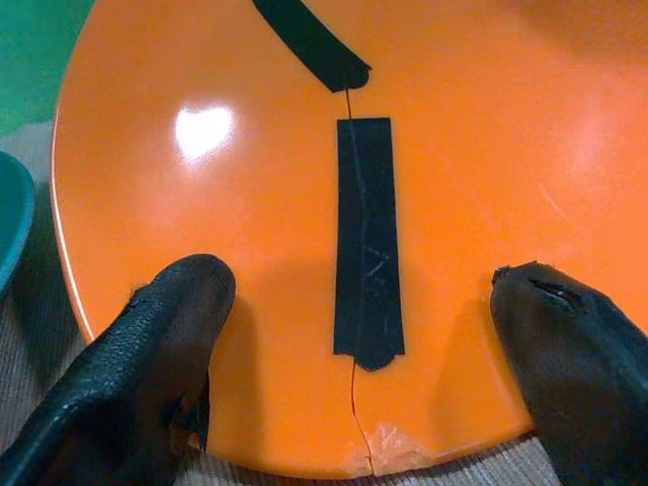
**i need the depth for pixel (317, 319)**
Approximately 107 millimetres

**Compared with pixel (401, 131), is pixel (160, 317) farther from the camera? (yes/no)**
No

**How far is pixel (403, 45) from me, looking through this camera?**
Approximately 138 millimetres

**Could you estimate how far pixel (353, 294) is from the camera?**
Approximately 108 millimetres

